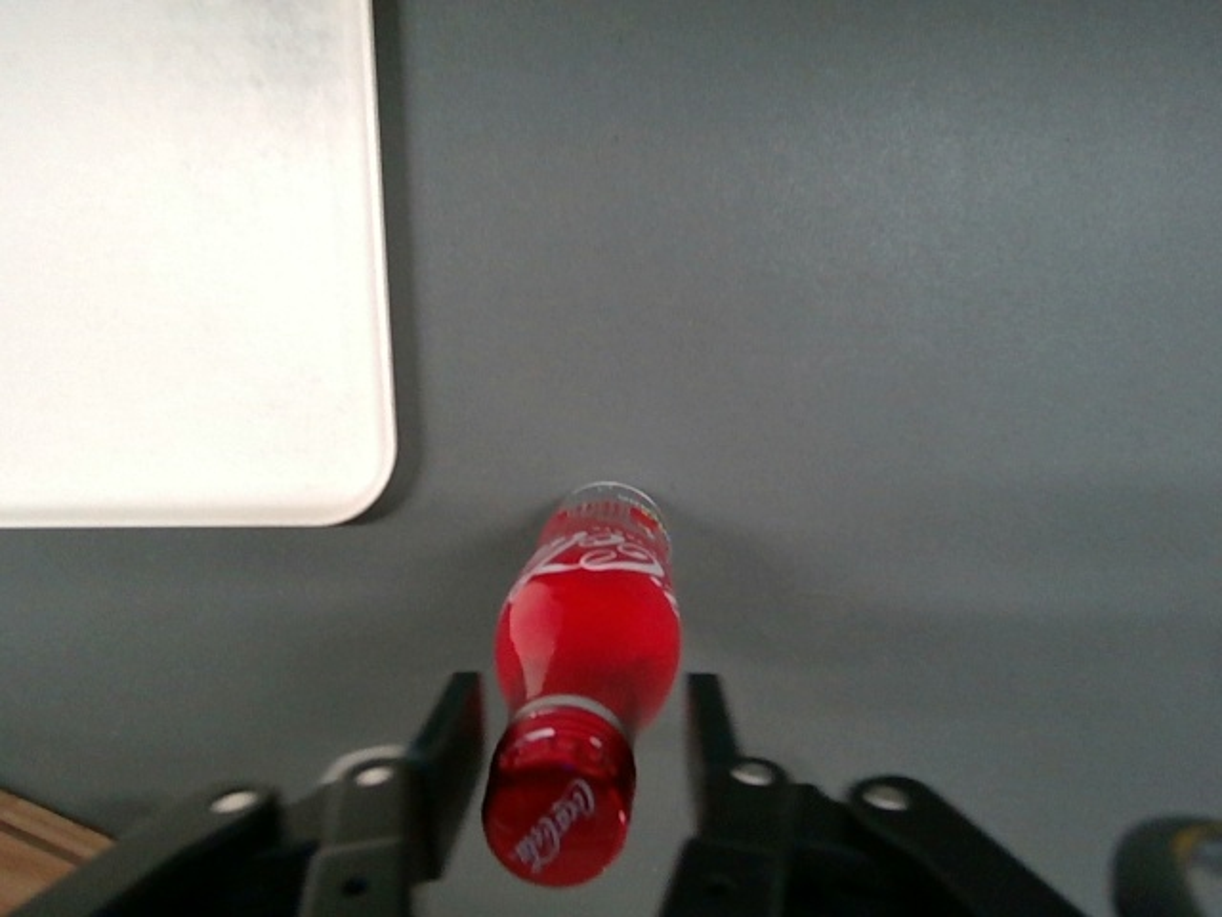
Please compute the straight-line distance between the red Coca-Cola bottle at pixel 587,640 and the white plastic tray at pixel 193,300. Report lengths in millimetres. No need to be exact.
230
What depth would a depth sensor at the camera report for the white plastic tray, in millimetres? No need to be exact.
294
